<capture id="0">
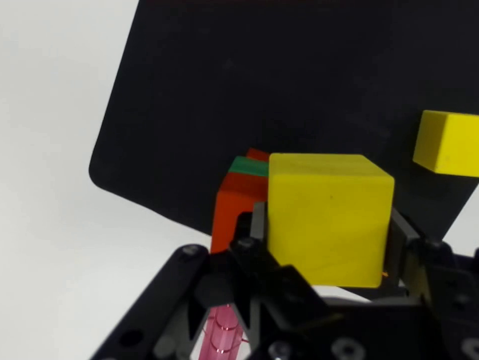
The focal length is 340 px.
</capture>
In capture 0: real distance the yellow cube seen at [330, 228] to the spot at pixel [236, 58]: 228 mm
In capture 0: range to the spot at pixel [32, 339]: 433 mm
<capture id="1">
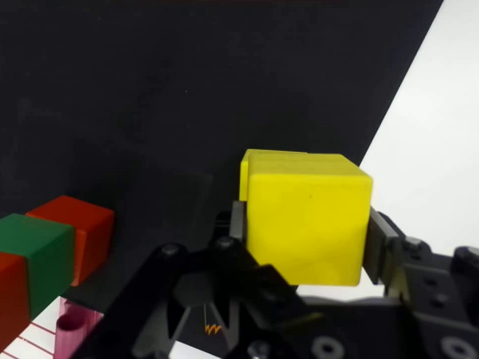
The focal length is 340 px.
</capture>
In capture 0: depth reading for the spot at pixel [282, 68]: 321 mm
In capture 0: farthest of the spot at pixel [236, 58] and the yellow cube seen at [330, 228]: The spot at pixel [236, 58]
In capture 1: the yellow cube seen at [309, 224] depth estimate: 147 mm
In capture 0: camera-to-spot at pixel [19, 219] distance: 392 mm
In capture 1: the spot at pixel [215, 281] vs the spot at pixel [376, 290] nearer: The spot at pixel [215, 281]
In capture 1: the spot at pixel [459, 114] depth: 253 mm
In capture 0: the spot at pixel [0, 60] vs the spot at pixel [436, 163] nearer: The spot at pixel [436, 163]
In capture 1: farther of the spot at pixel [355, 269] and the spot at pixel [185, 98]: The spot at pixel [185, 98]
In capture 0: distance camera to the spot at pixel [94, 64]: 340 mm
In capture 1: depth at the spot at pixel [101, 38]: 265 mm
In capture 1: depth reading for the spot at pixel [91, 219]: 271 mm
